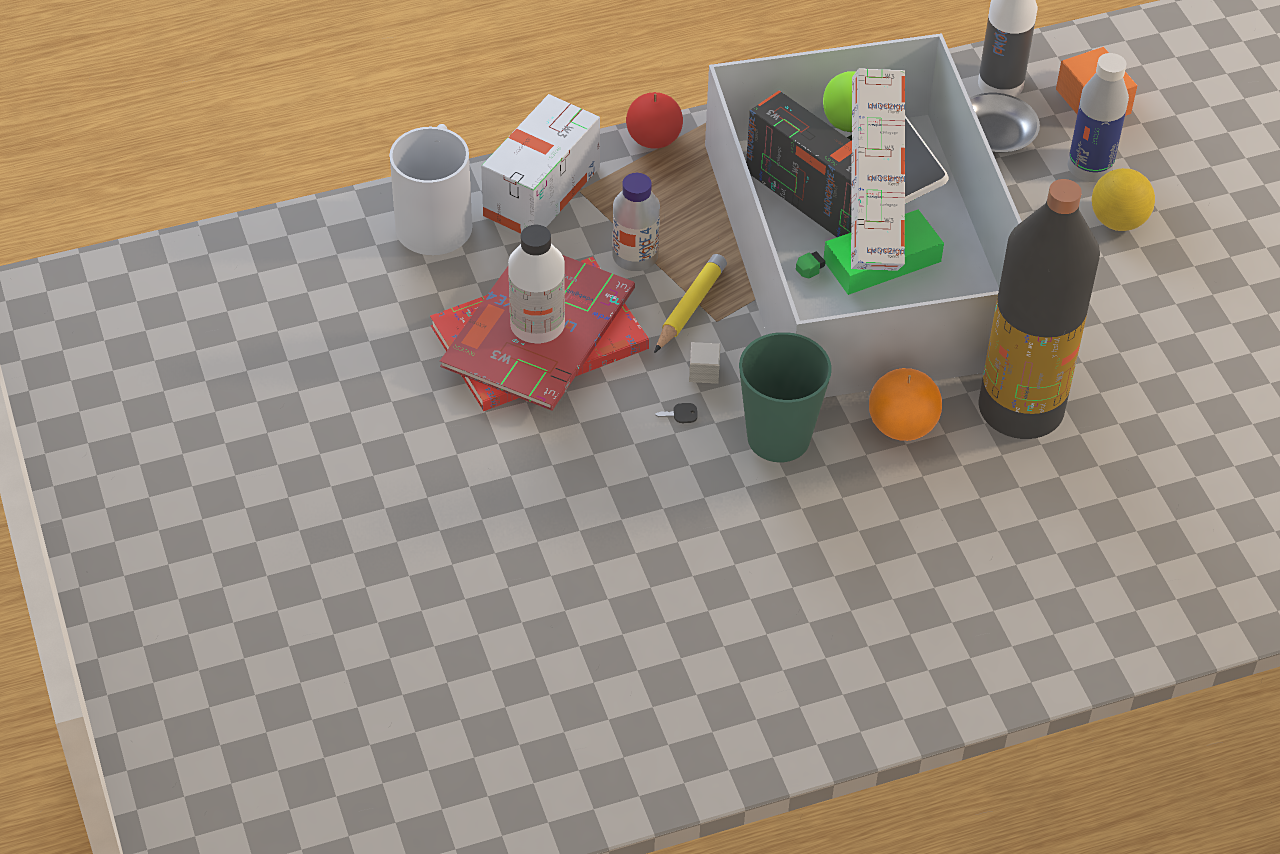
- distance from camera to pixel (966, 230): 2.8 m
- the bottle at pixel (536, 287) range from camera: 2.6 m
- pixel (66, 667) camera depth: 1.9 m
- the marker at pixel (691, 299) depth from viewpoint: 2.7 m
